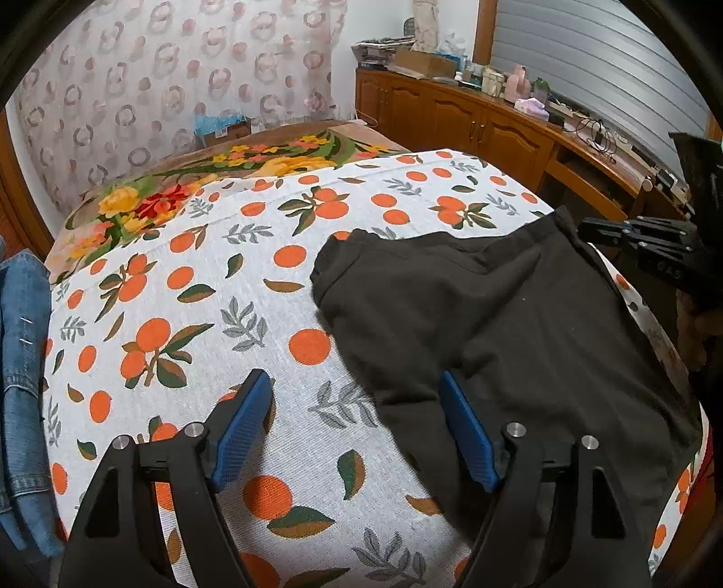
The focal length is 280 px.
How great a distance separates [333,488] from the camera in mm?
95

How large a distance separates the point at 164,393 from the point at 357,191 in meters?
0.203

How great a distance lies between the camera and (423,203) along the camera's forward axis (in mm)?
214

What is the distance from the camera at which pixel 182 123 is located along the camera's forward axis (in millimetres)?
1196

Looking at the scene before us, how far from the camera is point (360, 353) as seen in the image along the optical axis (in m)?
0.120

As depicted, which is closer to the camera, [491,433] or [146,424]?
[491,433]

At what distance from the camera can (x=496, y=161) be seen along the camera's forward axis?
40.94 inches

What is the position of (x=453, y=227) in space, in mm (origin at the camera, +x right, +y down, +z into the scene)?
(75, -59, 197)

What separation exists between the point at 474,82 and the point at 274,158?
1.242 meters

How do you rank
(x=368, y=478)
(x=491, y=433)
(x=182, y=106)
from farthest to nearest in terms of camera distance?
(x=182, y=106) > (x=368, y=478) > (x=491, y=433)

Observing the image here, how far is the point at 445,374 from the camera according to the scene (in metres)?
0.104

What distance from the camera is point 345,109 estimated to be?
5.540ft

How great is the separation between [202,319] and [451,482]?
14.7 centimetres

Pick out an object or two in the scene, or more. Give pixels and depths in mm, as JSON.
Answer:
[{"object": "dark brown cotton pants", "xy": [519, 316], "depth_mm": 137}]

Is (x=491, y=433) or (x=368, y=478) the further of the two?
(x=368, y=478)

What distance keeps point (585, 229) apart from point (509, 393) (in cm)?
13.2

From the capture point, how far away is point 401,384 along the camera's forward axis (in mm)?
109

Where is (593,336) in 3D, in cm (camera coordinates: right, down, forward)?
(15.4, 2.0, 13.0)
